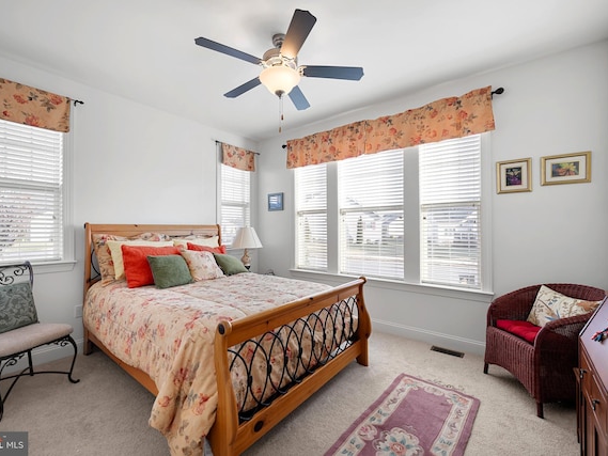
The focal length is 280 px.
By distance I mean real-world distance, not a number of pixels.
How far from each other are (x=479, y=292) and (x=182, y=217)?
3.58 meters

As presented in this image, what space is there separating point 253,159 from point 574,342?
168 inches

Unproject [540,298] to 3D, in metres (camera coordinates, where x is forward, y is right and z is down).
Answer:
(2.29, 1.87, 0.56)

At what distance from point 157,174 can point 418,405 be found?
3584 mm

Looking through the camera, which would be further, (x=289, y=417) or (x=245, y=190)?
(x=245, y=190)

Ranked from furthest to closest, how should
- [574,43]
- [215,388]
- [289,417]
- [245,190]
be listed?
[245,190] → [574,43] → [289,417] → [215,388]

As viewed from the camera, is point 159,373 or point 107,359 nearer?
point 159,373

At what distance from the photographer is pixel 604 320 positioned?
1.29m

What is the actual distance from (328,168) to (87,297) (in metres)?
3.17

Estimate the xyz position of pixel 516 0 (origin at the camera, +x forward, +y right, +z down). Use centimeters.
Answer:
(189, 140, -150)

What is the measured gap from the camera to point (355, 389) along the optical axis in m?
2.23

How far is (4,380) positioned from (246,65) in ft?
11.2

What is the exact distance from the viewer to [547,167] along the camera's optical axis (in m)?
2.53

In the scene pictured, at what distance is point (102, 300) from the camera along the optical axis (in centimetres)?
243

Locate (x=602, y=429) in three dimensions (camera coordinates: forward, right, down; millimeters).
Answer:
(1045, 1072, 727)

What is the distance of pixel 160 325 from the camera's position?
1744 mm

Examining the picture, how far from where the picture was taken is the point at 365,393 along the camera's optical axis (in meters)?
2.17

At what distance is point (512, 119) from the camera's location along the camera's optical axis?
268 centimetres

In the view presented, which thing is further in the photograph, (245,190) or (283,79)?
(245,190)

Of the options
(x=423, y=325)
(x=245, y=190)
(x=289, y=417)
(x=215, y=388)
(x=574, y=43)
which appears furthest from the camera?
(x=245, y=190)

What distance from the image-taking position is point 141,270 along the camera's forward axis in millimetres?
2563

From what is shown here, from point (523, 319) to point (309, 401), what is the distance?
74.8 inches

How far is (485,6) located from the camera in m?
1.94
